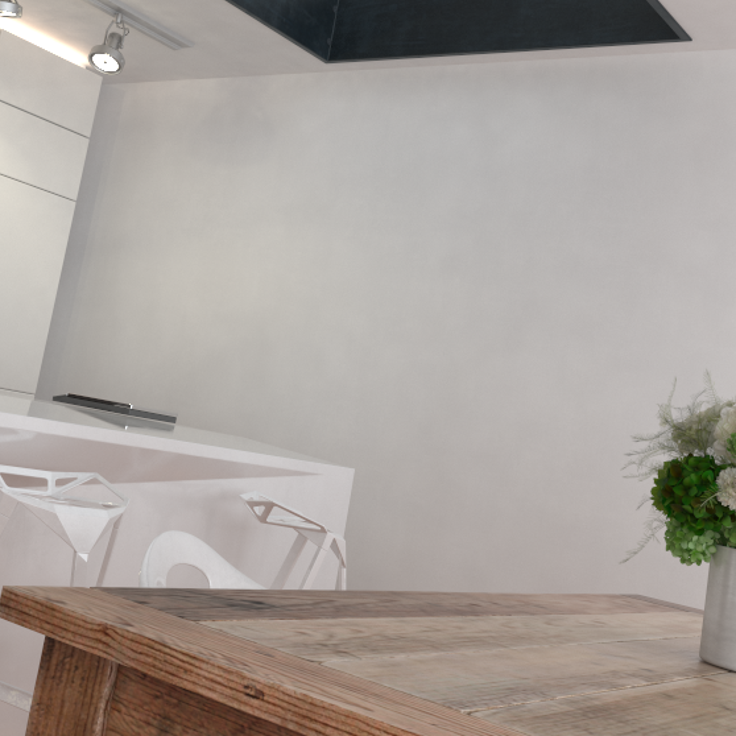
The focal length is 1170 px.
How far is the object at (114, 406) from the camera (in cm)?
402.7
